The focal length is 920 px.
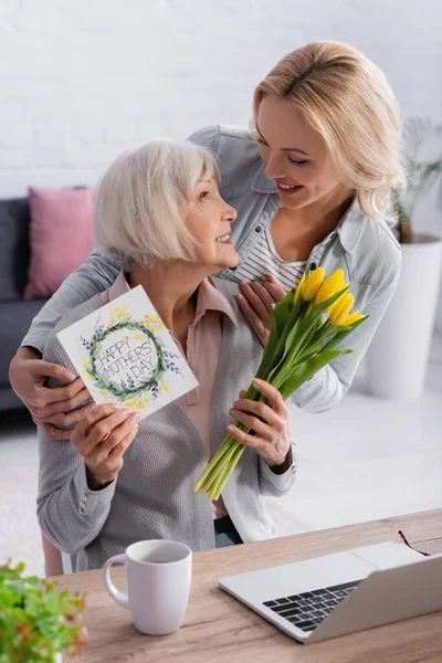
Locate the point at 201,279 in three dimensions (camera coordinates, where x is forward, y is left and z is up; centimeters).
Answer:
(165, 3, 9)

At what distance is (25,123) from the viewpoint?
14.9 feet

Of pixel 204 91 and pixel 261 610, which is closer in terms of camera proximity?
pixel 261 610

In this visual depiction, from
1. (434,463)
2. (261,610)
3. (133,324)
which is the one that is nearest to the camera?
(261,610)

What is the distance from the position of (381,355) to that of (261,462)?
9.61 feet

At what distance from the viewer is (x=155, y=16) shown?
4676mm

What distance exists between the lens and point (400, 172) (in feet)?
5.91

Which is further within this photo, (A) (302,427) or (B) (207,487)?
(A) (302,427)

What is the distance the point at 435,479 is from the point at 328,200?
1959mm

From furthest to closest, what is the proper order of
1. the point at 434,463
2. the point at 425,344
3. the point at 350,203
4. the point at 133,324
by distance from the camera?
1. the point at 425,344
2. the point at 434,463
3. the point at 350,203
4. the point at 133,324

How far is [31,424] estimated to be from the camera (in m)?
4.16

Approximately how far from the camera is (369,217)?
6.16 ft

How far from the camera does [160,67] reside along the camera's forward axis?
478 centimetres

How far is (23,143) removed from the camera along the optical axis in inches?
179

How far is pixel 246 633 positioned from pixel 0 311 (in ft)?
10.1

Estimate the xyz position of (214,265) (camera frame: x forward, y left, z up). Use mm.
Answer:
(1624, 11, 116)

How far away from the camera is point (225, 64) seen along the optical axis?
490cm

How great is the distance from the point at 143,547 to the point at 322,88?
0.91 meters

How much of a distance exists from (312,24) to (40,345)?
3838mm

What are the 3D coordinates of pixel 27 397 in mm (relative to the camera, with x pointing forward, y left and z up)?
(1585, 334, -113)

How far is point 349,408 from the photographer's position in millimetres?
4406

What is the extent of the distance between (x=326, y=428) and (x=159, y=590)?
313cm

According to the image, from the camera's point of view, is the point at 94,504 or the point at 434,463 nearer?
the point at 94,504
